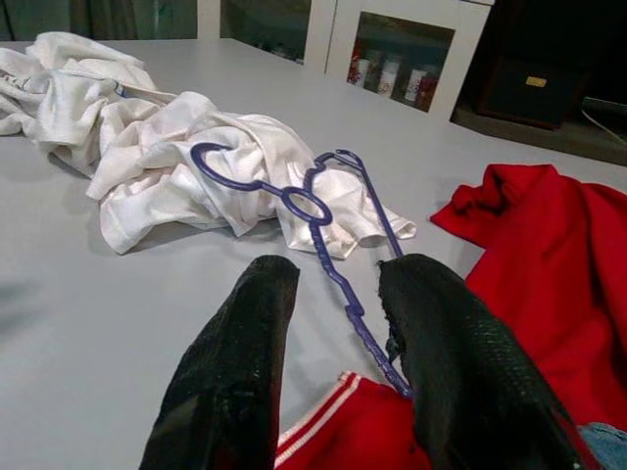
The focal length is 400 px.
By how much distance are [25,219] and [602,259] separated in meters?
0.444

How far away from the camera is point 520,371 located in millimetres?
60

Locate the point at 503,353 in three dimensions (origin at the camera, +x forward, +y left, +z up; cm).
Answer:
(6.3, -3.0, -2.0)

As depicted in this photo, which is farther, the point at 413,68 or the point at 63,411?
the point at 413,68

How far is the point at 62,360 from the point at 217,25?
1.140 meters

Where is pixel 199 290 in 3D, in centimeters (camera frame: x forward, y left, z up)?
(27.0, 7.7, -4.2)

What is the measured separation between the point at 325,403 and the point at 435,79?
1.152 meters

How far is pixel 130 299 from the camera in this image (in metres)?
0.252

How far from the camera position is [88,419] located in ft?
0.613

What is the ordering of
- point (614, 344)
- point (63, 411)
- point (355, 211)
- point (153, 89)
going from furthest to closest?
point (153, 89), point (355, 211), point (614, 344), point (63, 411)

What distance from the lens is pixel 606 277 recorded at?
0.973ft

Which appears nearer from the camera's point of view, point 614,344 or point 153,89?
point 614,344

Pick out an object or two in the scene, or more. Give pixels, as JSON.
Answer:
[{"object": "hanger", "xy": [321, 247]}]

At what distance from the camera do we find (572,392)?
233mm

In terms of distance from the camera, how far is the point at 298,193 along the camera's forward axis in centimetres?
31.6

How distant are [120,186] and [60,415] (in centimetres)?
18.0

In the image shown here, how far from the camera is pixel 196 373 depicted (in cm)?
6.3

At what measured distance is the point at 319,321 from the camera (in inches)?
10.45
